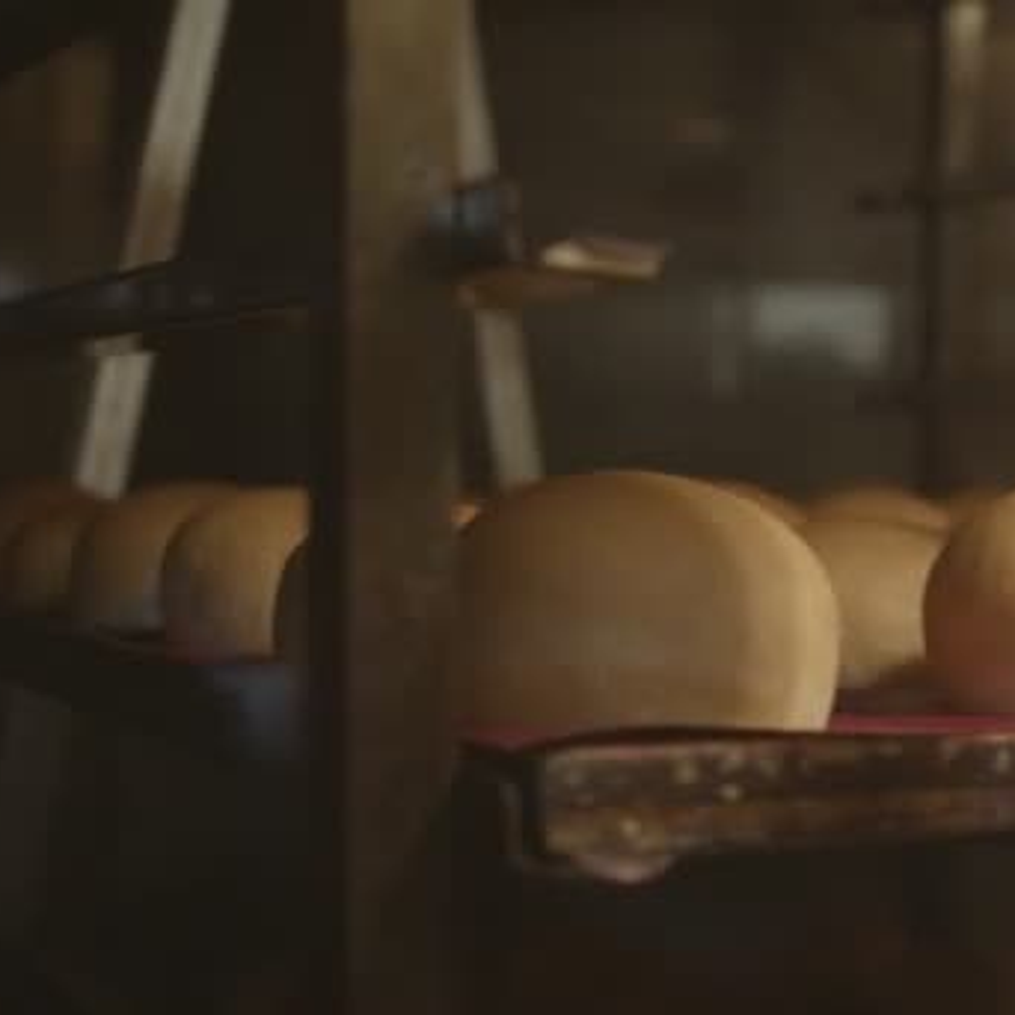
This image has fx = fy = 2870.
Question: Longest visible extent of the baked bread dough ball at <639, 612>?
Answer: 10.0 centimeters

